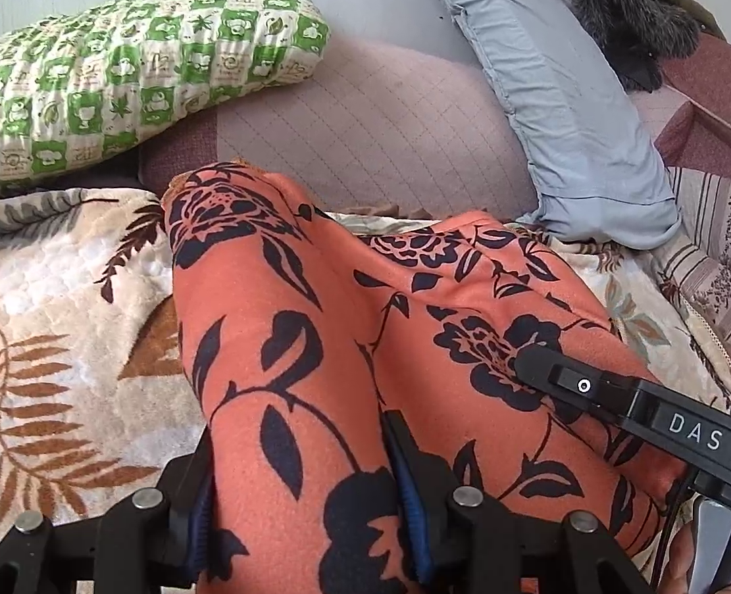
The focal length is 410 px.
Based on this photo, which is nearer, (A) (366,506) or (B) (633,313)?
(A) (366,506)

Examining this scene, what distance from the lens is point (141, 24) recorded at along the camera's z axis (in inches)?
11.78

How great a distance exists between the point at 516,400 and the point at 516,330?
4.9cm

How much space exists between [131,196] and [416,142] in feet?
1.17

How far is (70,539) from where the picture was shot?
5.4cm

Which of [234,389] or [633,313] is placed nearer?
[234,389]

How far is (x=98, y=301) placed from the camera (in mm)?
280

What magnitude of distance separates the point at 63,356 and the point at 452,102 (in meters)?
0.55

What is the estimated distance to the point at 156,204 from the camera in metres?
0.34

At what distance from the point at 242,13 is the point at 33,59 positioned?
0.751 feet

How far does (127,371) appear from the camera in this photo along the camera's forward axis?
0.782 feet

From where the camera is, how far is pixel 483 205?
586mm

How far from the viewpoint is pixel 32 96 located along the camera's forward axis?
25.1cm

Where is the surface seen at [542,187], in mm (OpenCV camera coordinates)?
(253, -154, 516)

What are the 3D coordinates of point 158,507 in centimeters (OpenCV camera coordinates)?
(-4.0, 4.2, 6.4)

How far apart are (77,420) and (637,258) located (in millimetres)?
779

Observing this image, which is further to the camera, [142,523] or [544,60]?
[544,60]

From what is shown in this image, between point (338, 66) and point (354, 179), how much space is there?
157mm

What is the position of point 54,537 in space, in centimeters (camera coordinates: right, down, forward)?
(-6.2, 5.0, 5.3)

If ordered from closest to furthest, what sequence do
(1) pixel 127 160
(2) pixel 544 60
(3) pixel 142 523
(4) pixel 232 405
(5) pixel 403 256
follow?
(3) pixel 142 523 → (4) pixel 232 405 → (5) pixel 403 256 → (1) pixel 127 160 → (2) pixel 544 60

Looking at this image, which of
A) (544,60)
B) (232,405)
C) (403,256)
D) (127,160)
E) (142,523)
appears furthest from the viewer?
(544,60)

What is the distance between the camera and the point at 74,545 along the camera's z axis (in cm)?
5.3

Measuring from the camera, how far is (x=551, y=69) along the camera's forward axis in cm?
46.2
